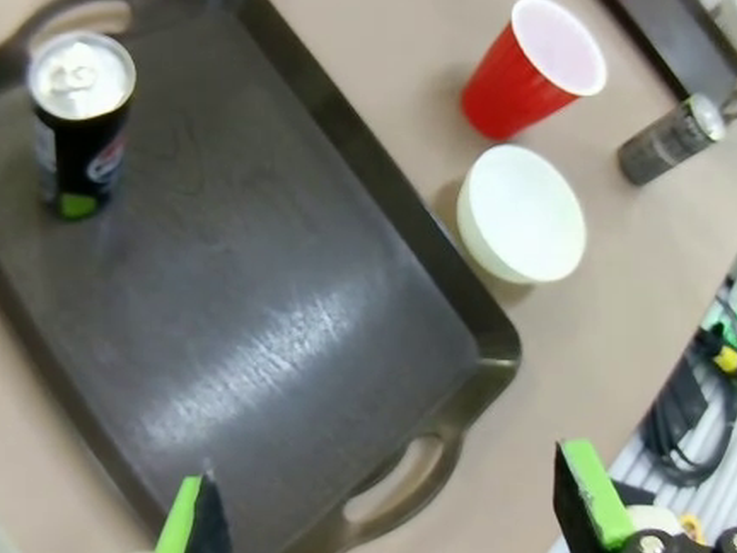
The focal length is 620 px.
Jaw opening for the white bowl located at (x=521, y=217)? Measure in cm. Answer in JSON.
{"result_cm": 11.3}

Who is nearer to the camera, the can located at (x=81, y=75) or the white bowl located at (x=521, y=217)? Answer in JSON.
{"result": "can"}

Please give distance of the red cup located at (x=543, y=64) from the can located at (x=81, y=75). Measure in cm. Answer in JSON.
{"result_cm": 36.4}

